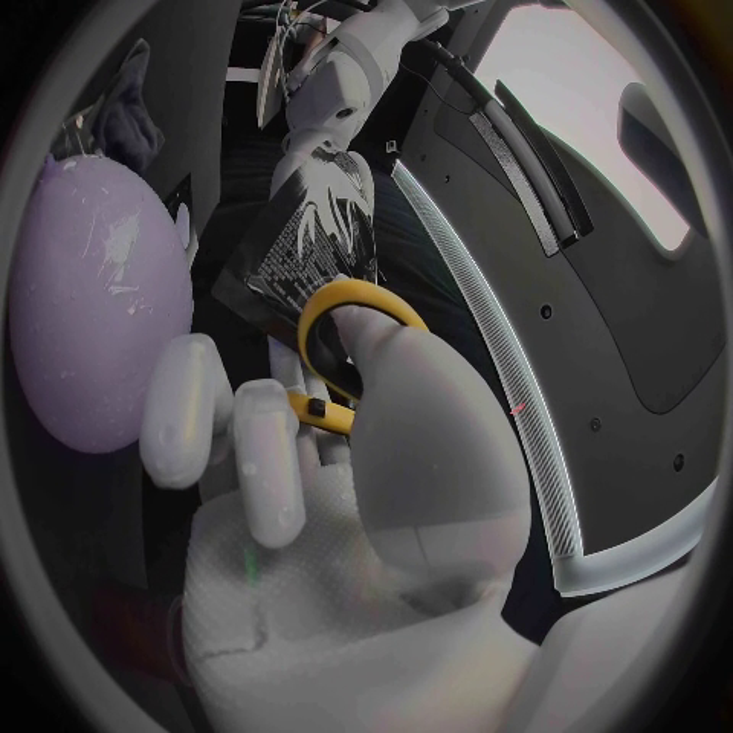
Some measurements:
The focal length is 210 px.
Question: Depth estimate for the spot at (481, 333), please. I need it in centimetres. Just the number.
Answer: 139

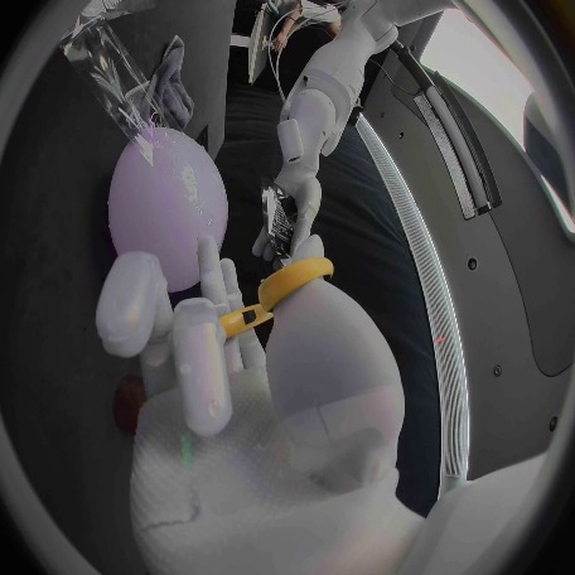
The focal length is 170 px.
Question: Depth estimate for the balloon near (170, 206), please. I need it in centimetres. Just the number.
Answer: 13

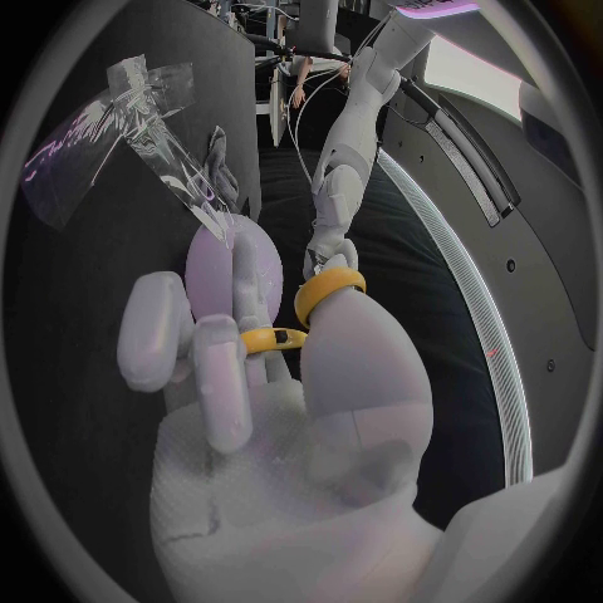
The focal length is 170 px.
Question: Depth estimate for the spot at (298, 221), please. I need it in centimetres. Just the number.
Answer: 126

